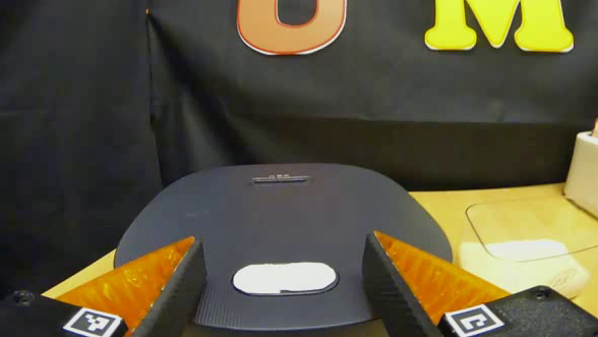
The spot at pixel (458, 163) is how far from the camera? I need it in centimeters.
approx. 63 cm
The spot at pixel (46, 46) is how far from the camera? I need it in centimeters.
approx. 56 cm
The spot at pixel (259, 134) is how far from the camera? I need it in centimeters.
approx. 73 cm
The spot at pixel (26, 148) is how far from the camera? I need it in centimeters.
approx. 59 cm
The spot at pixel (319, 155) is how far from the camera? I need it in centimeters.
approx. 71 cm
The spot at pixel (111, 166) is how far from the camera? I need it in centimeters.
approx. 76 cm
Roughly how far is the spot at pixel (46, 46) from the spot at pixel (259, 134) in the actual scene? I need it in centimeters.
approx. 60 cm
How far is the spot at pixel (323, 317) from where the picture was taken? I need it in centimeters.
approx. 13 cm
